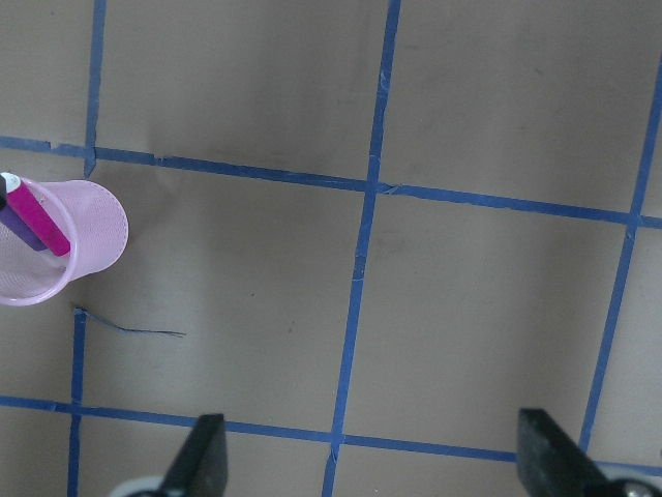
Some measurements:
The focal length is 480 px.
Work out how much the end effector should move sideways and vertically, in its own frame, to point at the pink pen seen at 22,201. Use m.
0.216 m left and 0.071 m up
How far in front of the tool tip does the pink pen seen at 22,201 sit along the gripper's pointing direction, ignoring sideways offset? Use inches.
About 6.4 in
